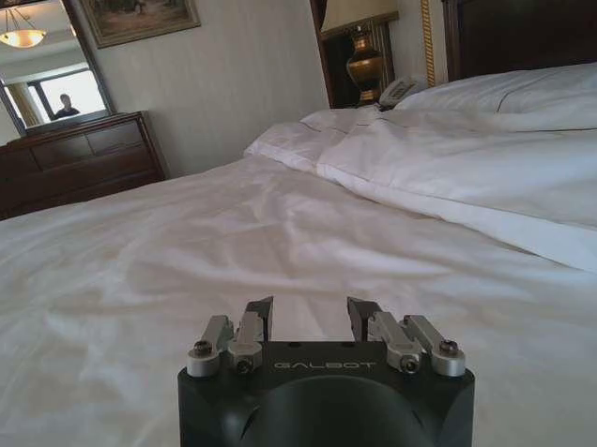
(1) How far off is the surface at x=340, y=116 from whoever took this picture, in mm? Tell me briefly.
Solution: The z-distance from the camera to the surface at x=340, y=116 is 1323 millimeters.
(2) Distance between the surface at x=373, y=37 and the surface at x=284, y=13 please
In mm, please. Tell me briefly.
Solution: From the surface at x=373, y=37 to the surface at x=284, y=13 it is 1359 millimeters.
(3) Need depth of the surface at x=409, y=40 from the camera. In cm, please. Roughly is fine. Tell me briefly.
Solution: In camera coordinates, the surface at x=409, y=40 has a depth of 199 centimeters.
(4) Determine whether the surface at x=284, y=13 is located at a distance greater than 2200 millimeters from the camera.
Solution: Yes
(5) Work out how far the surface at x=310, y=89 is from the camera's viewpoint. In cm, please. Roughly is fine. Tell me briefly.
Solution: The surface at x=310, y=89 lies at roughly 333 centimeters from the camera.
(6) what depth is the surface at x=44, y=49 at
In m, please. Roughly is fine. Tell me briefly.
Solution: The range from the camera to the surface at x=44, y=49 is 2.66 meters.
